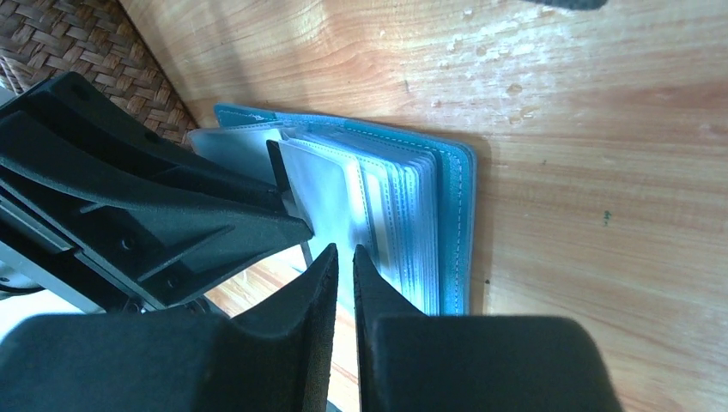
Taking pixel (x=590, y=347) as the reference, pixel (x=680, y=43) is farther away by 39 mm.
Looking through the camera, pixel (x=209, y=93) is about 229 mm away.
The distance between the lens and pixel (x=585, y=251) is 103 mm.
Pixel (x=233, y=139) is farther from the camera than pixel (x=627, y=328) by 73 mm.
Judging by eye, pixel (x=345, y=38) is 131 mm from the camera.
The Euclidean distance from pixel (x=680, y=43) to pixel (x=627, y=328) measures 76 mm.
The distance from pixel (x=233, y=139) to pixel (x=209, y=93) is 72 mm.
